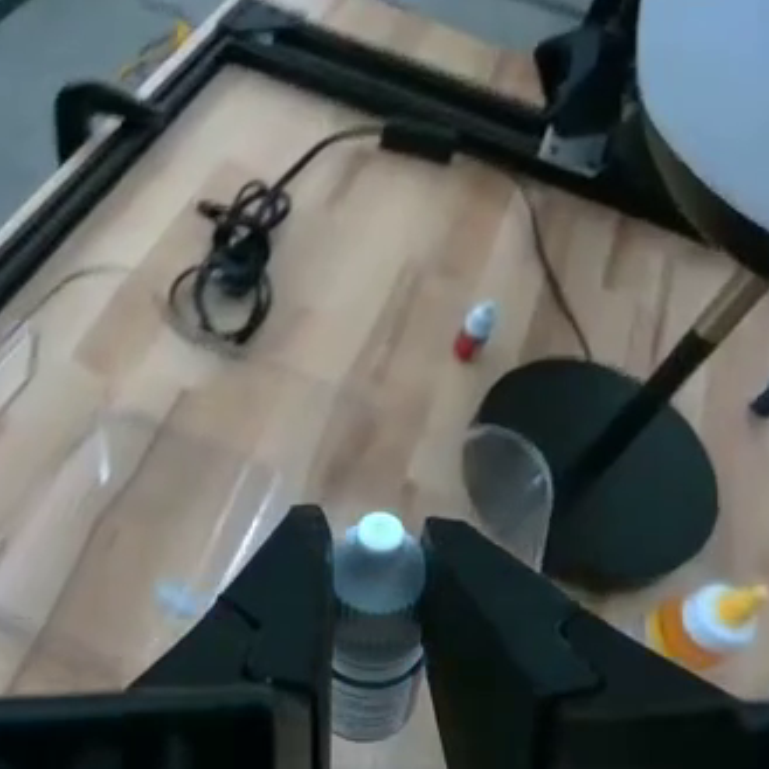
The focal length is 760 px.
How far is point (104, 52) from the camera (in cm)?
198.2
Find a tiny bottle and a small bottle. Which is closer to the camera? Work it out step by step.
Tiny bottle: at (700, 625), depth ≈ 35.5 cm
Small bottle: at (379, 555), depth ≈ 9.6 cm
Depths: 9.6 < 35.5
Closer: small bottle
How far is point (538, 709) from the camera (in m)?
0.063
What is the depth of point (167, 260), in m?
0.513
